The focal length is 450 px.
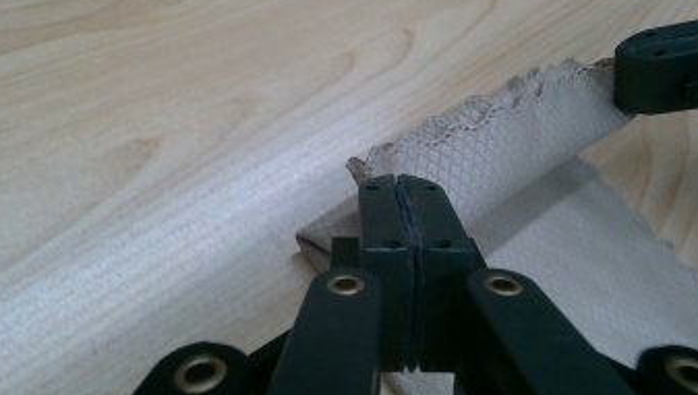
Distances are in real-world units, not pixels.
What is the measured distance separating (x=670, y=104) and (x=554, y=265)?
0.063 meters

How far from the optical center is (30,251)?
0.118 metres

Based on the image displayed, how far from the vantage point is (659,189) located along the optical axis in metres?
0.189

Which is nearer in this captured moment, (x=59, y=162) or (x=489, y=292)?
(x=489, y=292)

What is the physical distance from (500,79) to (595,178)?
58 mm

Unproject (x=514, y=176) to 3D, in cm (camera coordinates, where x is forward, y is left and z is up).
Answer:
(13.1, -4.9, 0.6)

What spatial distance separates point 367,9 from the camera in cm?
19.4

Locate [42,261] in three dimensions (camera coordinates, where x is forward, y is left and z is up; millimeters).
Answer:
(118, 81, -17)

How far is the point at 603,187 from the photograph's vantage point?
18.0 cm

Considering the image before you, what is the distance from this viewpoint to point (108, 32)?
15.5cm

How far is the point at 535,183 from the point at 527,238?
2.5 cm

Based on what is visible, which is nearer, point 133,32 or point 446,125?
point 446,125

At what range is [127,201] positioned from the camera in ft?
0.428

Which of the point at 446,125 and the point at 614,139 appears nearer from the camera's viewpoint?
the point at 446,125

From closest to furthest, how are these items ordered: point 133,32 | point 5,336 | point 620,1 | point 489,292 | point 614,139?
1. point 489,292
2. point 5,336
3. point 133,32
4. point 614,139
5. point 620,1

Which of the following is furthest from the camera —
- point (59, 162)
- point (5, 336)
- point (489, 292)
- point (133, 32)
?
point (133, 32)

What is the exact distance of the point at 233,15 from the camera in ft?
0.566

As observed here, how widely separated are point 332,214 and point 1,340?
0.087 metres

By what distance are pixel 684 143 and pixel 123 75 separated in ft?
0.791

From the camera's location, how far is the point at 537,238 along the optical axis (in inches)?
6.20

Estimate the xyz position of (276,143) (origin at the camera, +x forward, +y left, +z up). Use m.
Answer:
(0.152, 0.024, 0.018)

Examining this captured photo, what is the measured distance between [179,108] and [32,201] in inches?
1.99

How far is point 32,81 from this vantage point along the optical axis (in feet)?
0.457
